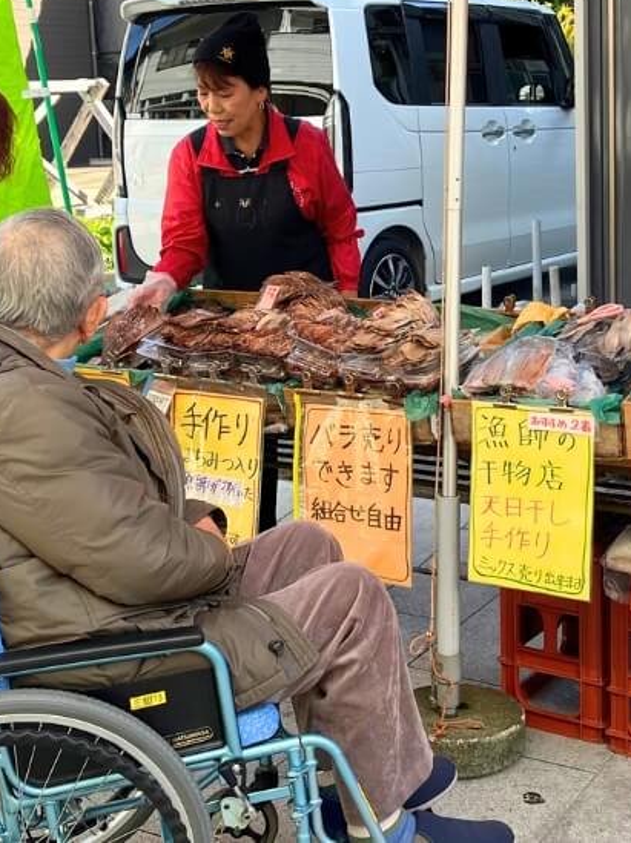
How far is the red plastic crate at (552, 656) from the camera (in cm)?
320.9
